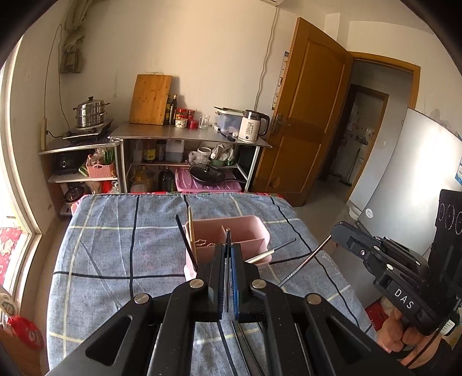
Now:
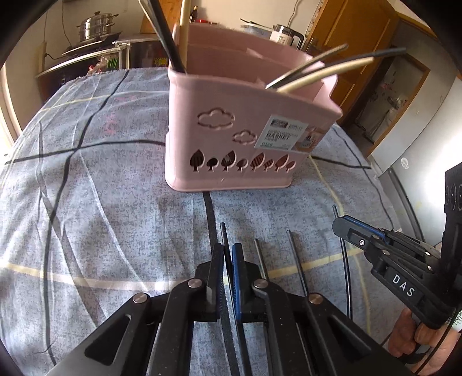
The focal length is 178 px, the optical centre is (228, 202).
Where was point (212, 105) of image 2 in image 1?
hidden
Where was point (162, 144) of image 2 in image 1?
[183, 275]
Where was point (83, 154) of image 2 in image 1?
[140, 283]
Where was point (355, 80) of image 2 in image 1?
[321, 140]
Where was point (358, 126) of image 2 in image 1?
[333, 175]
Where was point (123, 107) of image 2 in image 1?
[150, 247]
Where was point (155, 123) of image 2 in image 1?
[175, 261]
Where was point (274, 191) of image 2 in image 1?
hidden
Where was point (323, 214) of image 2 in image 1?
hidden
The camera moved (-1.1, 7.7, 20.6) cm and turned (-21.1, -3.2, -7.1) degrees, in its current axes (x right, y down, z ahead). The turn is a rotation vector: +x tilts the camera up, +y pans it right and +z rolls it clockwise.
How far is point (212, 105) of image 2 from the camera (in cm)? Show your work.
Match in image 1: hidden, so can't triangulate
Depth by eye ≈ 9.9 cm
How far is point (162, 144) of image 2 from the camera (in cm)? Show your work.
Match in image 1: (183, 275)
Lens distortion: too large to triangulate
Depth by eye ≈ 18.9 cm
